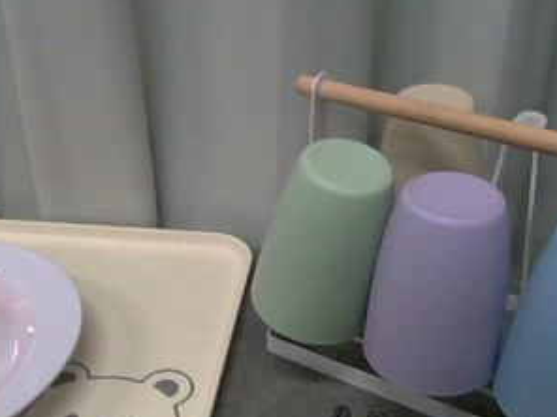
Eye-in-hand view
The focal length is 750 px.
<question>From this vantage point, how far off is pixel [273, 292]? Tell me briefly.</question>
<answer>About 0.442 metres from the camera.</answer>
<question>From this vantage point, how far off is pixel [245, 34]? Tell me briefly.</question>
<answer>About 0.541 metres from the camera.</answer>
<question>From this vantage point, how far off is pixel [61, 145]? Tell me briefly.</question>
<answer>About 0.595 metres from the camera.</answer>
<question>From this vantage point, how far off is pixel [288, 303]? Tell me briefly.</question>
<answer>About 0.436 metres from the camera.</answer>
<question>From this vantage point, how far off is pixel [159, 102]? Tell me briefly.</question>
<answer>About 0.592 metres from the camera.</answer>
